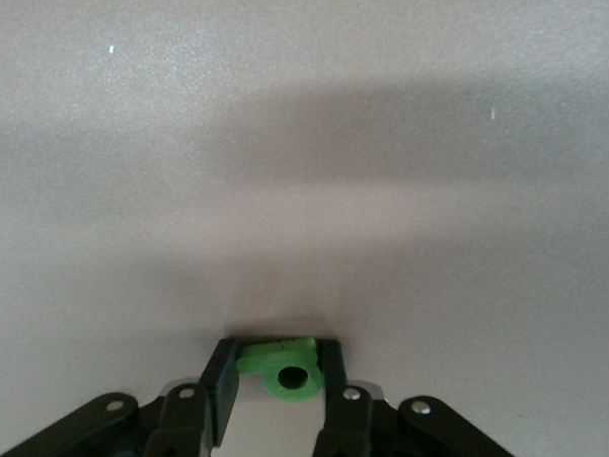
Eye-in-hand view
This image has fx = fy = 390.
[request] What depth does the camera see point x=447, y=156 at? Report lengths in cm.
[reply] 13.3 cm
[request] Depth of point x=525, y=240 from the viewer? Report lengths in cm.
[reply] 14.1 cm
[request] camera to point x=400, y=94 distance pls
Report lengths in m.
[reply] 0.128 m
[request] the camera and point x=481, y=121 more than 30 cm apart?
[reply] no
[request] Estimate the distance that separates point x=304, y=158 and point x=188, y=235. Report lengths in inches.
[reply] 2.0 in
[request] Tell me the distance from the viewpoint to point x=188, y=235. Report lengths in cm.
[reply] 14.6 cm
